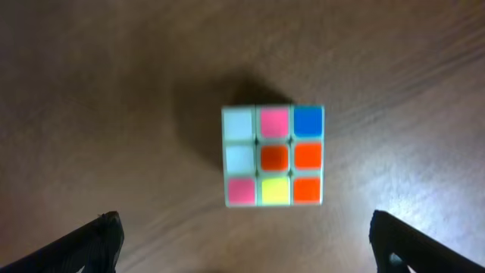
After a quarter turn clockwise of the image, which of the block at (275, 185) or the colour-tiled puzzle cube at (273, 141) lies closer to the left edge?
the block
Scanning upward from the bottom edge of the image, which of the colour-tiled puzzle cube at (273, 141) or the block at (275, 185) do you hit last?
the colour-tiled puzzle cube
